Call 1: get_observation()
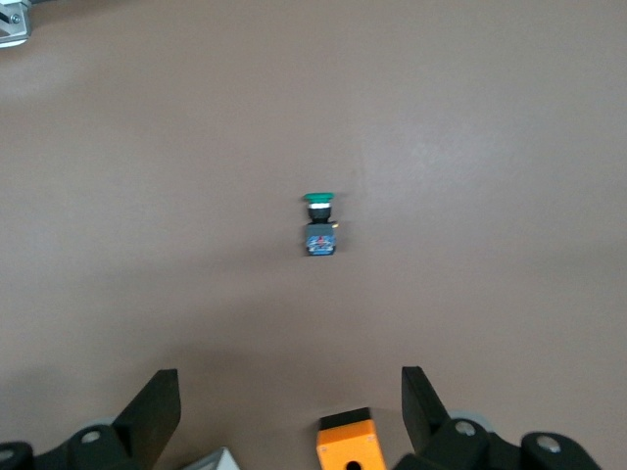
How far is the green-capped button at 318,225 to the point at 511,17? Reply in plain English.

Looks like 13.8 inches.

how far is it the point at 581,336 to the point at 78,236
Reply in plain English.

Roughly 27.1 inches.

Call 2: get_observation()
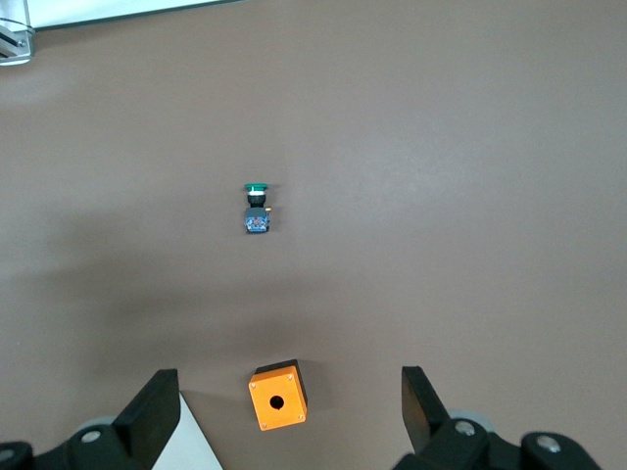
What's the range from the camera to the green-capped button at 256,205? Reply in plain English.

I'd say 23.8 inches.

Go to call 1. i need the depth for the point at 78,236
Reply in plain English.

The depth is 20.6 inches.

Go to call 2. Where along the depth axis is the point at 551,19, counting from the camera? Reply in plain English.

That's 23.2 inches.

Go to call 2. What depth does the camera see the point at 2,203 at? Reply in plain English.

That's 25.6 inches.

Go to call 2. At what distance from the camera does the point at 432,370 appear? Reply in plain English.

About 24.6 inches.

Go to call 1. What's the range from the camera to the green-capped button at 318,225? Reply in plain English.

Roughly 18.6 inches from the viewpoint.

